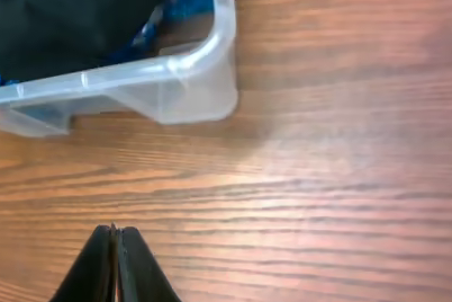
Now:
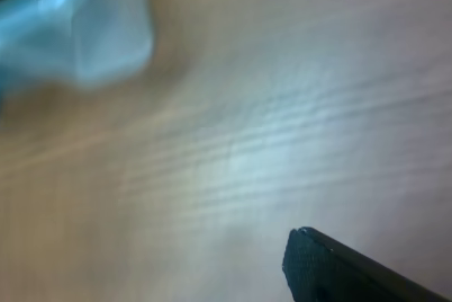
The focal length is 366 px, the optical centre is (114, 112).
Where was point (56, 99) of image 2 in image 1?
[129, 134]
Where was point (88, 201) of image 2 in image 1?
[147, 239]
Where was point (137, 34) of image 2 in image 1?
[224, 94]
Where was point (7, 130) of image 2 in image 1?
[75, 151]
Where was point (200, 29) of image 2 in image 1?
[284, 100]
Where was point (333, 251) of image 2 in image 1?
on the gripper
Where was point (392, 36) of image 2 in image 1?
out of view
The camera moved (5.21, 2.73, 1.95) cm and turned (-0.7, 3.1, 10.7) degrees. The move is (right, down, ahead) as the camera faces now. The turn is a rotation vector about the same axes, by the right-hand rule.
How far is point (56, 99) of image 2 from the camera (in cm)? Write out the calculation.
In image 1: (129, 134)
Lens distortion: small
Without the rotation = (129, 134) rotated by (0.7, -3.1, -10.7) degrees = (113, 128)
Parallax in x = 113 - 56 = 57 px
Pixels from centre = 113 - 114 = -1 px
Depth = (focal length * move right - pixels from centre * move ahead) / parallax = (366 * 5.21 - (-1) * 1.95) / 57 = (1906.86 - (-1.95)) / 57 = 1908.81 / 57 = 33.5 cm
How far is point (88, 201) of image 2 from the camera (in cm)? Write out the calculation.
In image 1: (147, 239)
Lens distortion: small
Without the rotation = (147, 239) rotated by (0.7, -3.1, -10.7) degrees = (149, 227)
Parallax in x = 149 - 88 = 61 px
Pixels from centre = 149 - 114 = 35 px
Depth = (focal length * move right - pixels from centre * move ahead) / parallax = (366 * 5.21 - 35 * 1.95) / 61 = (1906.86 - 68.25) / 61 = 1838.61 / 61 = 30.1 cm
